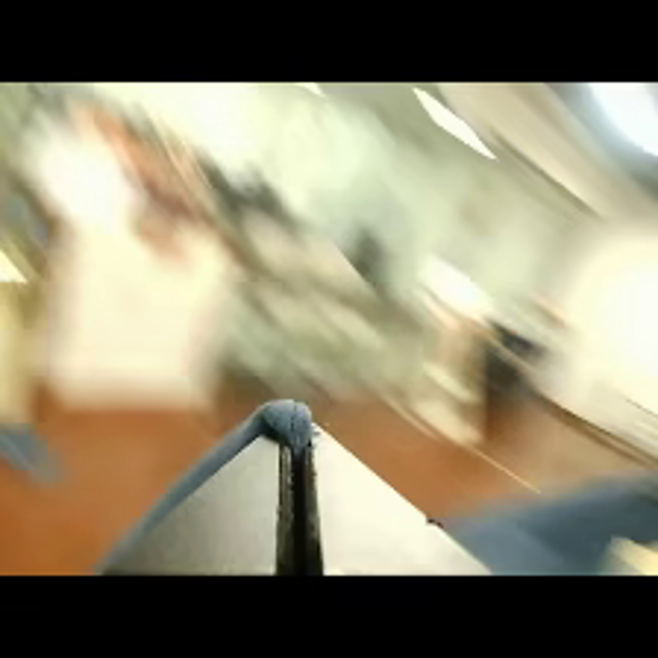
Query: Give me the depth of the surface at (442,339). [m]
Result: 2.588 m or so.
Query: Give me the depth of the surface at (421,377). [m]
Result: 2.616 m or so.
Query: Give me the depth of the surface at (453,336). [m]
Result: 2.591 m or so.
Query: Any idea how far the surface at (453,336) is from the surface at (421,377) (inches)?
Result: My estimate is 7.6 in.
